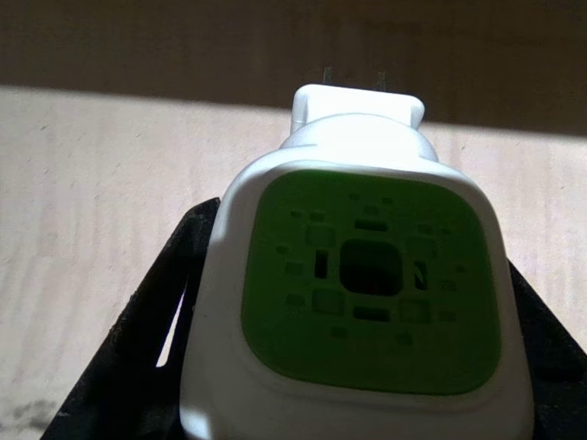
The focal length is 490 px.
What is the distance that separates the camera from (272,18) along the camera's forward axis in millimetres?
247

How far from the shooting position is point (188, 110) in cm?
24.0

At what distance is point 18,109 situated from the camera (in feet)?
0.790

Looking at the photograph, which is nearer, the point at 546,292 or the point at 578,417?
the point at 578,417

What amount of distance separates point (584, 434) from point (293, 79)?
0.200m

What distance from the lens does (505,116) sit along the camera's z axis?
23.9 cm

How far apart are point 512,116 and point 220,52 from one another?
14.5cm

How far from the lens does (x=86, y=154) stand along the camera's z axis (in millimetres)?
237

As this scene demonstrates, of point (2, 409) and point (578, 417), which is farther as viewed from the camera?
point (2, 409)

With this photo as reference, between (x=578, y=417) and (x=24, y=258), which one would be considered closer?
(x=578, y=417)

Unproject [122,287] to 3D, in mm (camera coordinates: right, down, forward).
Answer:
(-80, 31, 227)

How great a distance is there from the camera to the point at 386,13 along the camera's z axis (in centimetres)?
24.8

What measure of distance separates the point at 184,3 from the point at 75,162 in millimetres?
96

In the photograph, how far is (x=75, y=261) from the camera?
23.0 centimetres

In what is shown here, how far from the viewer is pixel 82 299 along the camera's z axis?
226 mm

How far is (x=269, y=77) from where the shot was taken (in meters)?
0.243

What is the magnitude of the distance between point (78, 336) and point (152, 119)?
10.9cm

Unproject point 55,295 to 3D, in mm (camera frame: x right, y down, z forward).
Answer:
(-112, 35, 227)

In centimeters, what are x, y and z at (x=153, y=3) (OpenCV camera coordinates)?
(-7.0, -10.8, 24.9)

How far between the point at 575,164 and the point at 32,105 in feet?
0.864

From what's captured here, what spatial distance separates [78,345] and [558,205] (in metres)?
0.232
